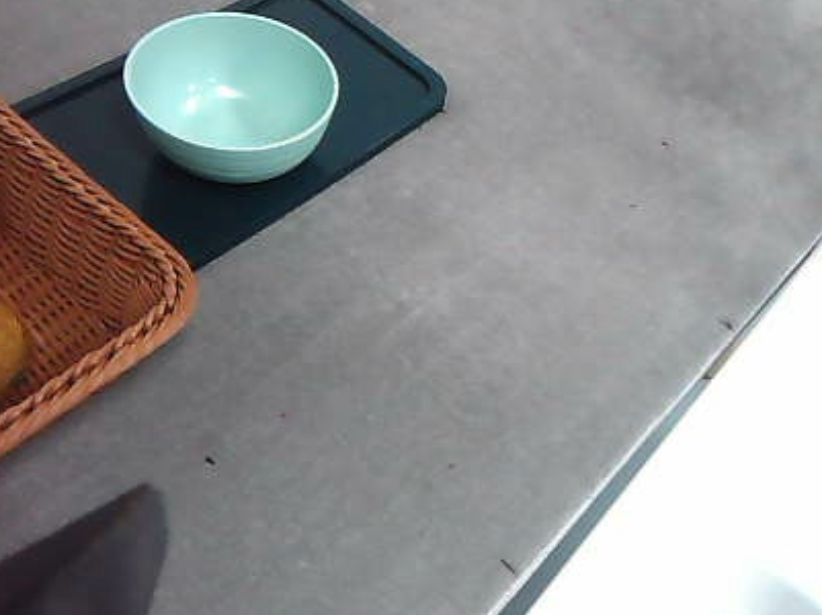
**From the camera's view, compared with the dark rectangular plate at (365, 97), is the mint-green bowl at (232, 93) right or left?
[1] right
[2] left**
[2] left

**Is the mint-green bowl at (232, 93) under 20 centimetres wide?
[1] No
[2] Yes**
[2] Yes

